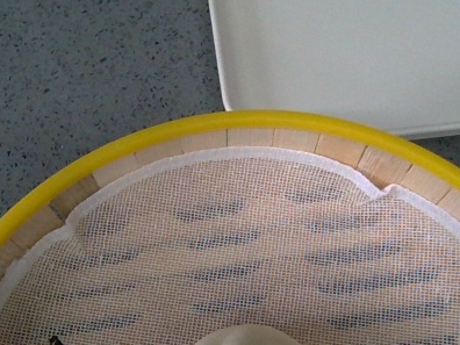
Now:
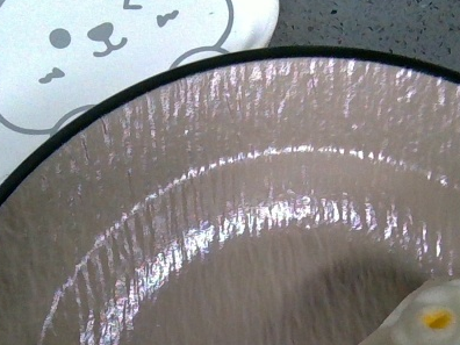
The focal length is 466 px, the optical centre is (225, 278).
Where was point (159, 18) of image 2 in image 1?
out of view
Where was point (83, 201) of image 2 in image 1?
out of view
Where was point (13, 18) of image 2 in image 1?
out of view
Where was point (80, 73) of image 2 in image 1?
out of view
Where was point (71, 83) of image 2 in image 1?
out of view
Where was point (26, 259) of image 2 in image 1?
out of view
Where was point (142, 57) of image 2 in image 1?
out of view
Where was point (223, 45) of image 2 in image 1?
out of view
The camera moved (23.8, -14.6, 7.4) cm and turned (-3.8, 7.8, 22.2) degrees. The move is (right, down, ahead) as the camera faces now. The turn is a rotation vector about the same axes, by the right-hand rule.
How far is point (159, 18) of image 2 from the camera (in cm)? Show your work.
In image 1: out of view, so can't triangulate
Depth by eye ≈ 20.5 cm
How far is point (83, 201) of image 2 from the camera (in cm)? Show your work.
In image 1: out of view, so can't triangulate
Depth by eye ≈ 13.4 cm
